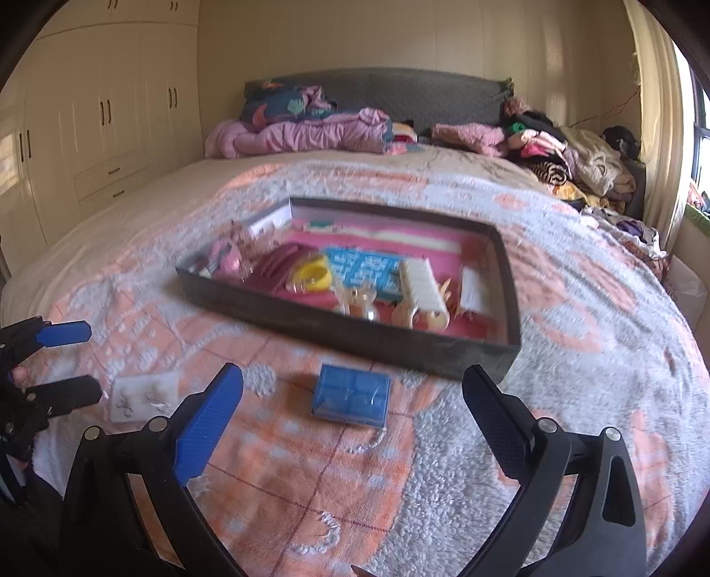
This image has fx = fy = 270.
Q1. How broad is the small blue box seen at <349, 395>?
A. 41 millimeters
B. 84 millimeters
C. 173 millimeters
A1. A

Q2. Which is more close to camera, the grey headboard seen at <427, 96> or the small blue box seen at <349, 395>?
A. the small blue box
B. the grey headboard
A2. A

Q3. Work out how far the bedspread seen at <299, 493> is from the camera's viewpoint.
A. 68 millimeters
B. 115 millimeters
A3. B

